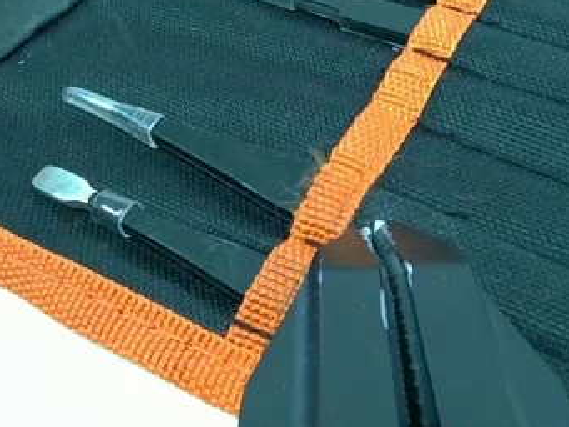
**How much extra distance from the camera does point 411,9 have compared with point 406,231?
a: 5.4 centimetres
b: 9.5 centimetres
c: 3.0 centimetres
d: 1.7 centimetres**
a

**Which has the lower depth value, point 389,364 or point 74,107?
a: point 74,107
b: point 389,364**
b

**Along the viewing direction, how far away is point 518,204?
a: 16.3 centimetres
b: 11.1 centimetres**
b

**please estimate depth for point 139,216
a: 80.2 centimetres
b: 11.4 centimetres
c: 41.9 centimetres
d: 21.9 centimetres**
b

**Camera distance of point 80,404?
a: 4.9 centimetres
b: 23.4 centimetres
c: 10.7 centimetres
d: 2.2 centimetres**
c

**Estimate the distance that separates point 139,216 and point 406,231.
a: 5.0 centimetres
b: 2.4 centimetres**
a

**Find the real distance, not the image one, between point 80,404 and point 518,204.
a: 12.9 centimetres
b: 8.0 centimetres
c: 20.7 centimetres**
b

